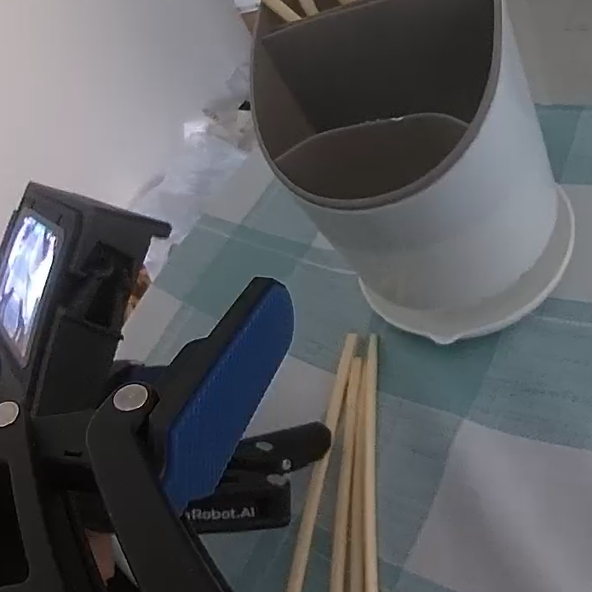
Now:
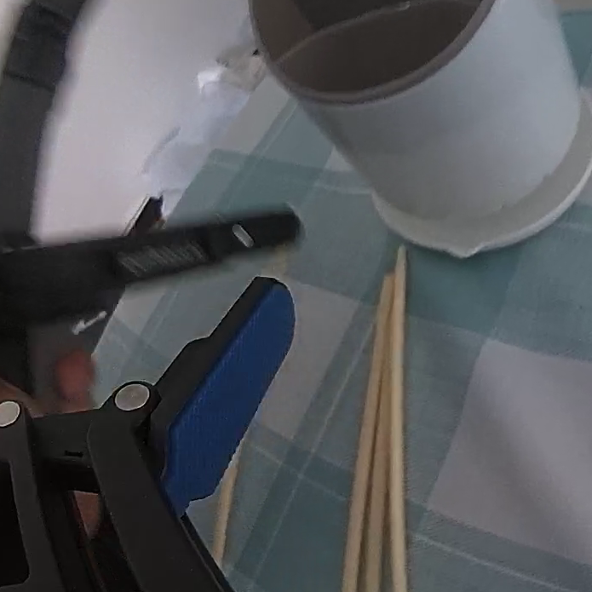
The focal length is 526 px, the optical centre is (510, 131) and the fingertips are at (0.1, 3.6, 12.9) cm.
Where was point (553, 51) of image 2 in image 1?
[533, 155]
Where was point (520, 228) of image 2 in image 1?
[498, 319]
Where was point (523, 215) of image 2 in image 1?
[501, 308]
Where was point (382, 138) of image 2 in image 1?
[374, 238]
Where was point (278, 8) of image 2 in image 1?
[278, 105]
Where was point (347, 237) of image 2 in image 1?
[332, 316]
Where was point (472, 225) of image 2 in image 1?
[453, 316]
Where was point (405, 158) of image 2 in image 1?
[394, 255]
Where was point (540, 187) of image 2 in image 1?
[518, 283]
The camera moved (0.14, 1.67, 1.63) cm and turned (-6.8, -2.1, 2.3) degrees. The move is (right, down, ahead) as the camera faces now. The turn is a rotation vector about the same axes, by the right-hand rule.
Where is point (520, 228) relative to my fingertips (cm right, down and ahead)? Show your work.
In image 1: (498, 319)
Lens distortion: too large to triangulate
Estimated depth: about 21.4 cm
Right of the camera = (x - centre x) * depth / focal length = (520 - 510) * 21.4 / 526 = 0.4 cm
Down from the camera = (y - centre y) * depth / focal length = (228 - 131) * 21.4 / 526 = 3.9 cm
From the fingertips = (right, down, depth) - fingertips = (0.4, 3.9, 21.4) - (0.1, 3.6, 12.9) = (0.3, 0.3, 8.5) cm
Between the fingers? no
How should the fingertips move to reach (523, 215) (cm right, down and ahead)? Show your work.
In image 1: (501, 308)
Lens distortion: too large to triangulate
Estimated depth: about 21.4 cm
Right of the camera = (x - centre x) * depth / focal length = (523 - 510) * 21.4 / 526 = 0.5 cm
Down from the camera = (y - centre y) * depth / focal length = (215 - 131) * 21.4 / 526 = 3.4 cm
From the fingertips = (right, down, depth) - fingertips = (0.5, 3.4, 21.4) - (0.1, 3.6, 12.9) = (0.4, -0.2, 8.5) cm
Between the fingers? no
